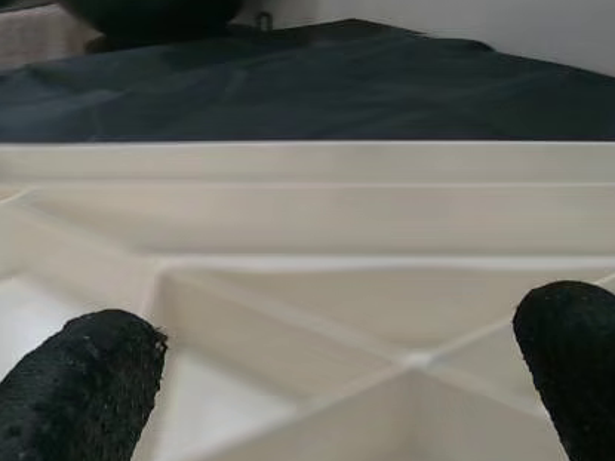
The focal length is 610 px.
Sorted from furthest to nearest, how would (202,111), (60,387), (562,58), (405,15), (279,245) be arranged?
(405,15)
(562,58)
(202,111)
(279,245)
(60,387)

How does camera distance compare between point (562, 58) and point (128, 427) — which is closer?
point (128, 427)

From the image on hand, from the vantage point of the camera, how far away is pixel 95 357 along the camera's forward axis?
0.078 m

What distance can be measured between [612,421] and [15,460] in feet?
0.230

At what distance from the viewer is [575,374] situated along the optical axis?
0.273 feet

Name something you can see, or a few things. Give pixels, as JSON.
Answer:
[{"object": "ribbed underside", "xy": [387, 307]}]

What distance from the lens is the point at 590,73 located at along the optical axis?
55.3cm

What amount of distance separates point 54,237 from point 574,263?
0.192 meters

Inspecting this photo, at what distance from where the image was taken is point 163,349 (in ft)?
0.336

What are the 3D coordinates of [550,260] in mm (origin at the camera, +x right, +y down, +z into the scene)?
(92, 11, 226)

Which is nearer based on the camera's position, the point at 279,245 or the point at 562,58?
the point at 279,245

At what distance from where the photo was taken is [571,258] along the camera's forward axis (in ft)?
0.745

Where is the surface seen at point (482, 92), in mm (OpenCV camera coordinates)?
(143, -113, 498)

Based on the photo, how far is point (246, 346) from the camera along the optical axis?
7.22 inches

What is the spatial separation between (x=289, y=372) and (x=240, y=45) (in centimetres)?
59.5

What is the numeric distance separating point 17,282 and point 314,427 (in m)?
0.146

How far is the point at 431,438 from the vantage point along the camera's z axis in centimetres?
15.6

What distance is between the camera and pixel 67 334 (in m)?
0.082
